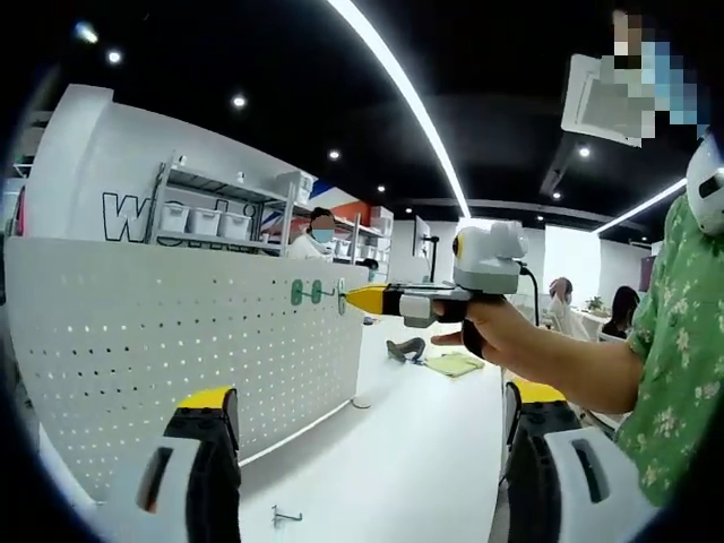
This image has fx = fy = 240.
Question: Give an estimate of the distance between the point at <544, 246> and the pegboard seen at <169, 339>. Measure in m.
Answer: 6.31 m.

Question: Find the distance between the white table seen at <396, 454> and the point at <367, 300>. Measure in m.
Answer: 0.37 m.

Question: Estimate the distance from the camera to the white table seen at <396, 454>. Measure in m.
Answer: 0.39 m.

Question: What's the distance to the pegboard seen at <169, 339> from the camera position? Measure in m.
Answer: 0.20 m.

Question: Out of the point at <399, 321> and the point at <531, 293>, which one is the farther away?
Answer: The point at <531, 293>.

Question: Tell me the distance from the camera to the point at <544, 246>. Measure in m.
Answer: 4.57 m.

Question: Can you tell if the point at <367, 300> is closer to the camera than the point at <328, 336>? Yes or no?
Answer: Yes.

